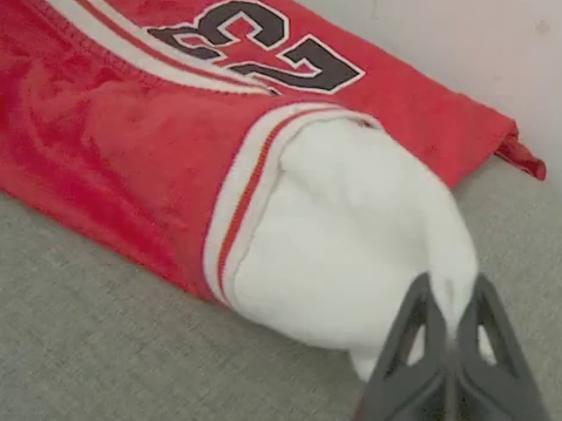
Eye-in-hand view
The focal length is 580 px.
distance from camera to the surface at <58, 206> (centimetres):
26
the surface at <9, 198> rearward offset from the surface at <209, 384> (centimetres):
5
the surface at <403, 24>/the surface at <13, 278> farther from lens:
surface at <403, 24>
